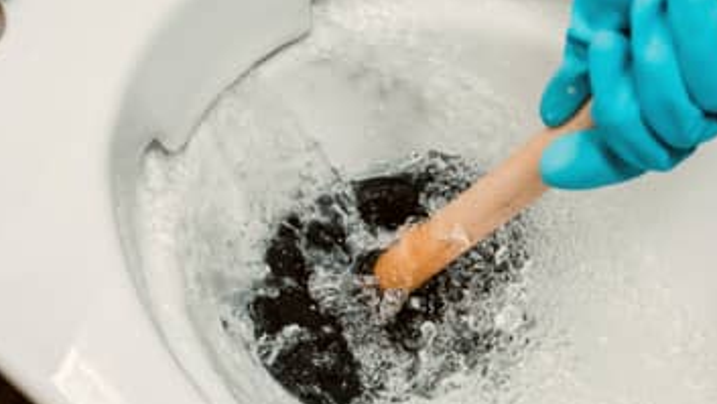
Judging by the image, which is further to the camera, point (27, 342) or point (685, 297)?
point (685, 297)

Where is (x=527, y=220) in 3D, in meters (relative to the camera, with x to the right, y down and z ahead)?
(0.09, 0.01, 0.85)

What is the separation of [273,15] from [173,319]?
0.58 ft

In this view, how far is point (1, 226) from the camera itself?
70 centimetres

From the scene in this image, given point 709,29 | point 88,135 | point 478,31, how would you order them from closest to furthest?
point 709,29 < point 88,135 < point 478,31

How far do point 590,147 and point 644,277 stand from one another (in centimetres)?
20

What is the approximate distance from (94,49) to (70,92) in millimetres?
25

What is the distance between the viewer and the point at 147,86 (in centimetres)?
77

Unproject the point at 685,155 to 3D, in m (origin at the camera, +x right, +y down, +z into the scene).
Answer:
(0.13, -0.02, 0.66)

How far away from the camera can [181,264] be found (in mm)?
775

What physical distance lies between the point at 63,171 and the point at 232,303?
4.9 inches

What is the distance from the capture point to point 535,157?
2.27 feet

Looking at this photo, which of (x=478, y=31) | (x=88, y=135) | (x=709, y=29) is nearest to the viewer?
(x=709, y=29)

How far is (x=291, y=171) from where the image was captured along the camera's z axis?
2.80ft

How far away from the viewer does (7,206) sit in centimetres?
71

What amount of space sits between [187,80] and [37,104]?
0.10 meters

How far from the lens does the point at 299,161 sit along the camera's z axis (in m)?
0.86

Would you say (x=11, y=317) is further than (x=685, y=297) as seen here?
No

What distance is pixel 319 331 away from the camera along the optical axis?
0.81 metres

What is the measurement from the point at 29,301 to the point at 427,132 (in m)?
0.27

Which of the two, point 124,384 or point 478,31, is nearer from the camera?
point 124,384

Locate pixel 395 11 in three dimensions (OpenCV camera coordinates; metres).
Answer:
(0.02, -0.10, 0.86)

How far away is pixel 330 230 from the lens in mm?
847
